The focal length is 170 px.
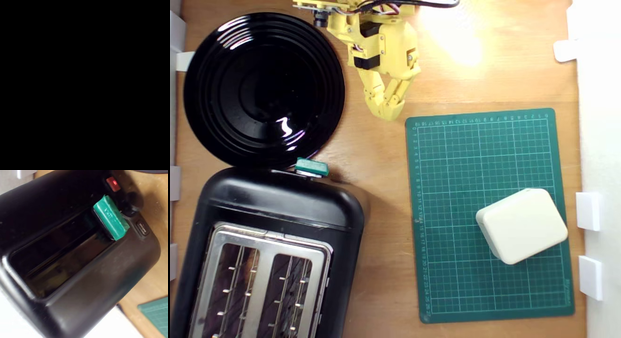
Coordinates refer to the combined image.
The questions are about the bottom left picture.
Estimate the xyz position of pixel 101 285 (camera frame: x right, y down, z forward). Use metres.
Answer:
(0.022, 0.040, 0.217)

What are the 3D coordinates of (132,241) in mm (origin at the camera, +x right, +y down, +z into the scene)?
(70, -18, 255)

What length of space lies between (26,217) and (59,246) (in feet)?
0.164

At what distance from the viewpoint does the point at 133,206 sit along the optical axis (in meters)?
0.249

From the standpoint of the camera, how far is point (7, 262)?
181 millimetres

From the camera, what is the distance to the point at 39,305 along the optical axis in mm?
178

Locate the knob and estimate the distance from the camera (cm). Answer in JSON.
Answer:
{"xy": [111, 218], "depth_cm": 22.7}

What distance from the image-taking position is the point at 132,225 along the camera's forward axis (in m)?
0.263

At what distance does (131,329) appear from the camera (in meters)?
0.533

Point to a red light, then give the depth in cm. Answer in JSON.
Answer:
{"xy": [112, 183], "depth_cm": 26.8}

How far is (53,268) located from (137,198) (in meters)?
0.159

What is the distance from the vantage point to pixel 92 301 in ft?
0.680

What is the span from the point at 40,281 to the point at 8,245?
0.051 meters

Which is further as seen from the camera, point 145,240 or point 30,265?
point 145,240

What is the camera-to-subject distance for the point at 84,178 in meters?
0.252

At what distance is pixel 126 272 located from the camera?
241 millimetres

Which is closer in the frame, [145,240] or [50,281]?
[50,281]
